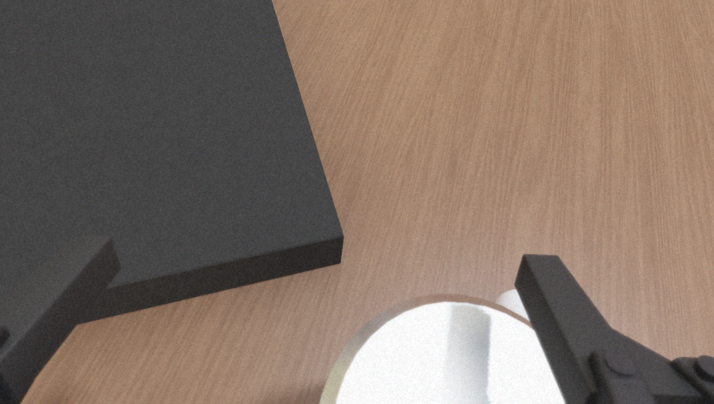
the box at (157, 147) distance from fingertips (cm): 16.8
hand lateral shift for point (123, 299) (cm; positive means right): -10.2
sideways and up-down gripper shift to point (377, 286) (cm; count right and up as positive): 1.8, -9.6
